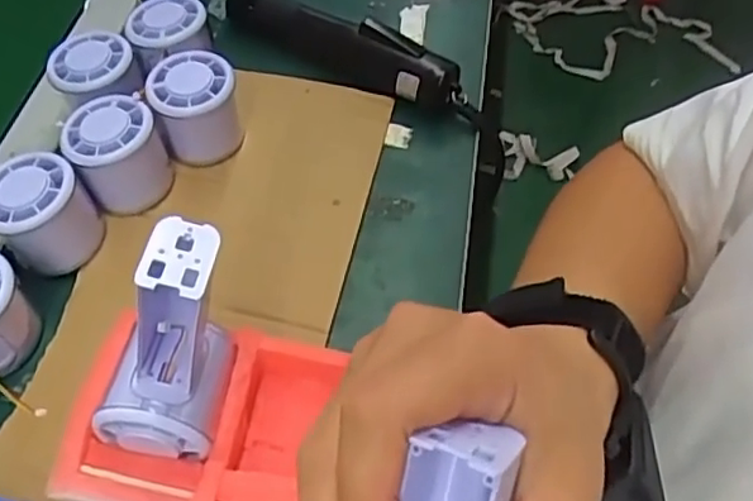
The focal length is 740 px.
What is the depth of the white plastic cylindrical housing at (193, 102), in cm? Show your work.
Endpoints: (193, 50), (193, 165)
Physical span ≈ 7.7 cm
Span in the image = 165 − 50 = 115 px
Distance from the camera = focal length × physical span / span in the image = 740 × 7.7 / 115 = 49.5 cm
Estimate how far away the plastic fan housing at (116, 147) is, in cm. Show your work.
Endpoints: (85, 103), (158, 203)
Physical span ≈ 7.9 cm
Span in the image = √((158 − 85)² + (203 − 103)²) = 124 px
Distance from the camera = focal length × physical span / span in the image = 740 × 7.9 / 124 = 47.1 cm
